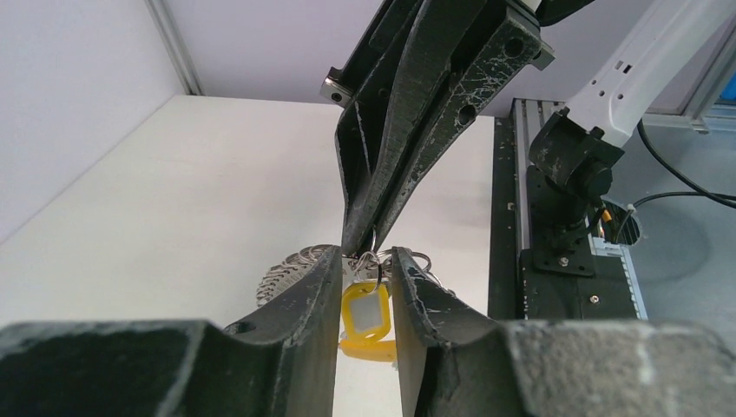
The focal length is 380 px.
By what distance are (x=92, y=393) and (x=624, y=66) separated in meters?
0.466

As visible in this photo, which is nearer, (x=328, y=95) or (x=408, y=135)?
(x=408, y=135)

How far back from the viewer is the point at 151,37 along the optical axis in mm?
764

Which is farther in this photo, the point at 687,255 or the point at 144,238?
the point at 144,238

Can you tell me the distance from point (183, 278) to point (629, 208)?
604 millimetres

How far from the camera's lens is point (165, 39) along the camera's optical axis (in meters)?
0.795

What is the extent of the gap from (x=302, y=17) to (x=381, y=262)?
27.13 inches

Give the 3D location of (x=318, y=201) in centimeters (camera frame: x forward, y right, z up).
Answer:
(57.3, -8.1, 1.4)

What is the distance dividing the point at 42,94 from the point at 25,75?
0.032 m

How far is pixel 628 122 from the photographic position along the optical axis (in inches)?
15.02

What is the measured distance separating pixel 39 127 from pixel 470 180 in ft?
2.244

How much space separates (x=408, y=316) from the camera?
0.282 ft

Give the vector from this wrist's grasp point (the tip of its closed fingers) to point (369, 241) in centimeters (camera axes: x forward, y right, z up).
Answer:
(2.1, 0.1, 0.4)

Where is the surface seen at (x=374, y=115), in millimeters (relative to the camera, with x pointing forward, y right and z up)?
(192, 2, 49)

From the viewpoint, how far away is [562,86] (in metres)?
0.696

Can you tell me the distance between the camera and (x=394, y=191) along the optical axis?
16.7 cm

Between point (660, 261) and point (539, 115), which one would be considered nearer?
point (660, 261)

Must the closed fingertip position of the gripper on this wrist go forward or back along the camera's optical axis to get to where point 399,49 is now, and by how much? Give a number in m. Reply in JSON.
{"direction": "forward", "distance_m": 0.023}

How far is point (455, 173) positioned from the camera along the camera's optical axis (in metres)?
0.599

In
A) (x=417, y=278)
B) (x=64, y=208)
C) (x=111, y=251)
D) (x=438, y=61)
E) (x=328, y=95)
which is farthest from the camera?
(x=64, y=208)

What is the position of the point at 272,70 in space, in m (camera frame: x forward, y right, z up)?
(0.813, -0.214, 0.306)

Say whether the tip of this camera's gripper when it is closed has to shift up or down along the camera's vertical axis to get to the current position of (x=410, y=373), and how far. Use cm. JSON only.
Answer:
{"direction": "down", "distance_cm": 1.7}

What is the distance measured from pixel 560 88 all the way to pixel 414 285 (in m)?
0.736

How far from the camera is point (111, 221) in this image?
573 millimetres

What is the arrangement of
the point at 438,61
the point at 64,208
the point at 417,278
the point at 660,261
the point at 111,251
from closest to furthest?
the point at 417,278
the point at 438,61
the point at 660,261
the point at 111,251
the point at 64,208

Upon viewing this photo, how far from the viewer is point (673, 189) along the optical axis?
0.537m

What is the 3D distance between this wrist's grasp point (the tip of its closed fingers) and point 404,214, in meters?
0.396
